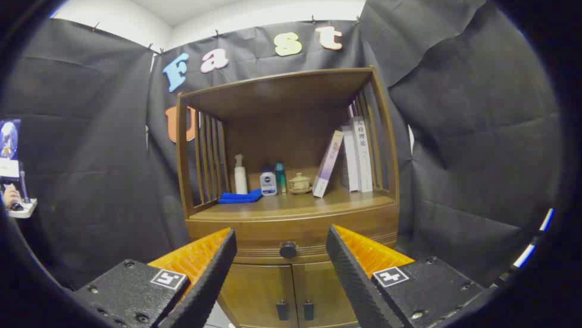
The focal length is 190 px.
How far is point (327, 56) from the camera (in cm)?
122.7
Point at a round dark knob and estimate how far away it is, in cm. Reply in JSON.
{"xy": [288, 251], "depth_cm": 36.9}
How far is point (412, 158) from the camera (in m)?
0.959
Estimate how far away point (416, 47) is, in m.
0.664
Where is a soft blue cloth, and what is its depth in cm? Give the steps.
Pixel: (230, 197)
Edge pixels: (218, 199), (262, 194)
Apparent span = sqrt((262 - 218)**2 + (199 - 194)**2) = 44 px
Physical span ~ 15.7 cm
Distance = focal length * physical span / apparent span = 190 * 15.7 / 44 = 67.8 cm
